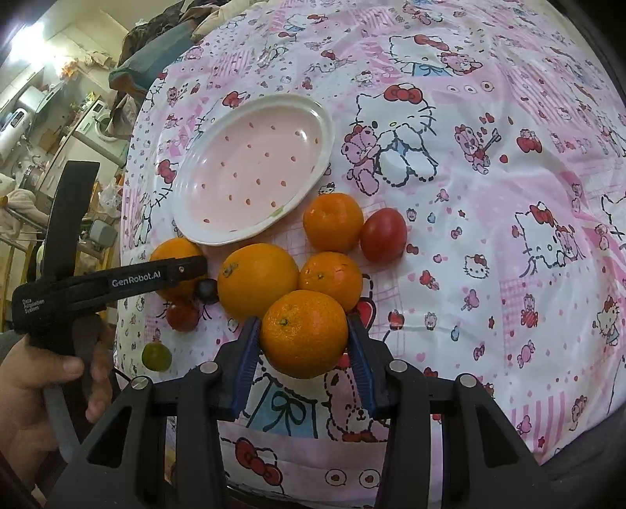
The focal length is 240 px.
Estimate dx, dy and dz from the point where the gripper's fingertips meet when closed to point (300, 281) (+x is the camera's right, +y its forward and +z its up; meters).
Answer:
(-0.003, 0.028, 0.023)

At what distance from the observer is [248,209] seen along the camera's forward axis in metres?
0.23

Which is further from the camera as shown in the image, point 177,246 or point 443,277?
point 177,246

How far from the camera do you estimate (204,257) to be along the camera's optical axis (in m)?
0.21

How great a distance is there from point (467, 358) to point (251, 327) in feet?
0.39

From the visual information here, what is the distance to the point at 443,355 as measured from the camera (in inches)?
4.40

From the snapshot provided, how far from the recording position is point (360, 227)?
0.16m

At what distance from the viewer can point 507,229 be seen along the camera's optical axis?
4.72 inches

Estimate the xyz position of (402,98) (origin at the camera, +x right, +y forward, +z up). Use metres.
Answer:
(0.098, 0.186, 0.162)

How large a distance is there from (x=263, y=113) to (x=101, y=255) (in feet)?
4.77

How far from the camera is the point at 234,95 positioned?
12.58 inches

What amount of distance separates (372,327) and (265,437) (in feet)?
0.35

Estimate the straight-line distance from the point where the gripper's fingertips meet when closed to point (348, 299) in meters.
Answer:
0.03

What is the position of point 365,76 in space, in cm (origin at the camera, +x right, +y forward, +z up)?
(7.5, 22.2, 22.3)

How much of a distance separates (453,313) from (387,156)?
0.424 ft

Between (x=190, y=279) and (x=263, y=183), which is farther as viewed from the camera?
(x=263, y=183)

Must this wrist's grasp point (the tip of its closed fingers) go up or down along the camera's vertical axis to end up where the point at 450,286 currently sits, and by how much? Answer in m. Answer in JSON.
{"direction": "up", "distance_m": 0.021}

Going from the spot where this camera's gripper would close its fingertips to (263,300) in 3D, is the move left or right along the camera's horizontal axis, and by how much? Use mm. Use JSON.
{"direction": "left", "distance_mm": 26}

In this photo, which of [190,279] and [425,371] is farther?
[190,279]

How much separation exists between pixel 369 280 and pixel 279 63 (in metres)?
0.36

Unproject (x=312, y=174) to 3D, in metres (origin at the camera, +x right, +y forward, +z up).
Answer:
(0.007, 0.192, 0.072)

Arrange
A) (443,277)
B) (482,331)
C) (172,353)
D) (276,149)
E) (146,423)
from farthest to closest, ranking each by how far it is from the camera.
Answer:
(276,149)
(172,353)
(443,277)
(482,331)
(146,423)

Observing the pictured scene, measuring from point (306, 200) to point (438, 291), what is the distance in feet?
0.42

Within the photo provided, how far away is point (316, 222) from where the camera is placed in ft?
0.53

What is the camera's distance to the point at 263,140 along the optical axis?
259 millimetres

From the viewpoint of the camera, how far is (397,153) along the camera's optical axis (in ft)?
0.57

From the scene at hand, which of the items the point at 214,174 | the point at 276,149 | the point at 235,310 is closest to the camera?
the point at 235,310
